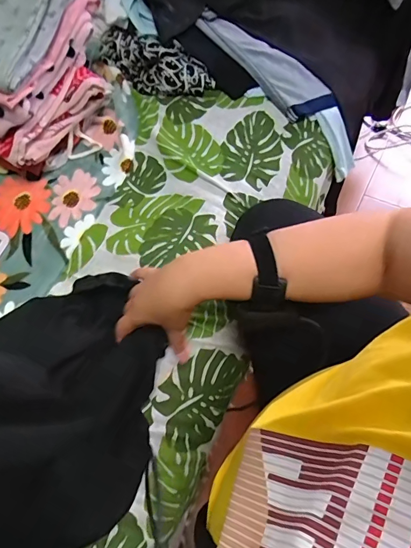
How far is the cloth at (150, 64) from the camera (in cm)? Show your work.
Edge pixels: (99, 48), (215, 87)
Actual span ~ 23.8 cm
Apparent span = sqrt((215 - 99)**2 + (87 - 48)**2) = 122 px
Focal length ~ 400 px
Distance = focal length * actual span / apparent span = 400 * 23.8 / 122 = 78.0 cm
